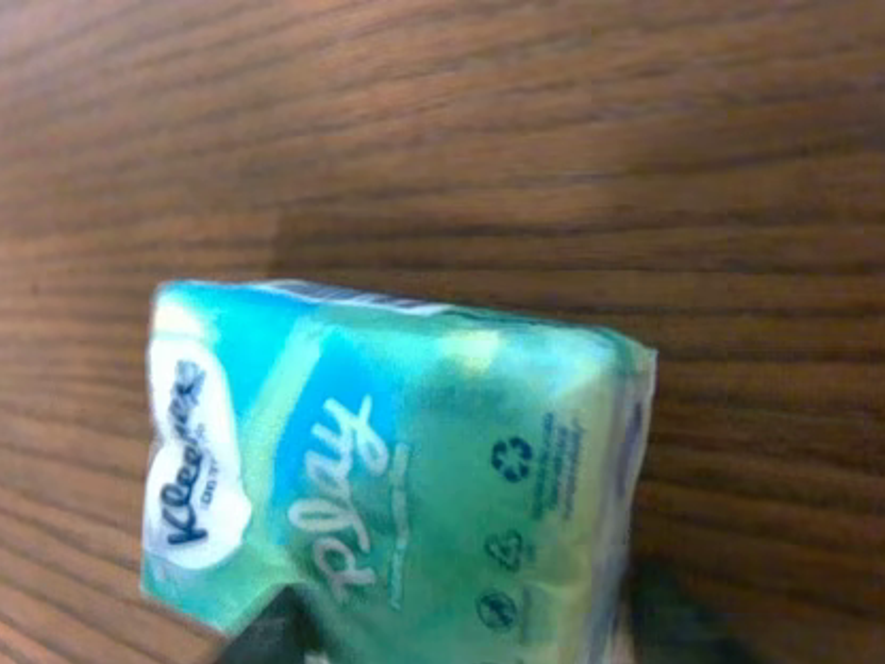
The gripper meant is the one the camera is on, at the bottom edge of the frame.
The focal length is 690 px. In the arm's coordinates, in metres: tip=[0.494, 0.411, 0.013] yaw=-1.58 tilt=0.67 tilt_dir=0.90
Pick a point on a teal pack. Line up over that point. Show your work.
Teal pack: at (401, 445)
Spot straight below the gripper: (447, 632)
Error right in the image ≈ 0.004 m
Error up in the image ≈ 0.028 m
Image right, in the arm's axes = (cos(yaw), sin(yaw)) = (cos(-1.58), sin(-1.58)) = (-0.009, -1.000)
Image up, in the arm's axes = (-sin(yaw), cos(yaw)) = (1.000, -0.009)
Move = error right × image right + error up × image up = 0.004 × (-0.009, -1.000) + 0.028 × (1.000, -0.009) = (0.028, -0.004) m
New position = tip + move = (0.494, 0.411) + (0.028, -0.004) = (0.522, 0.407) m
Length of the move = √(0.028² + (-0.004)²) = 0.028 m
Lined up before moving (within 0.02 m)? 0.028 ≥ 0.02, so no
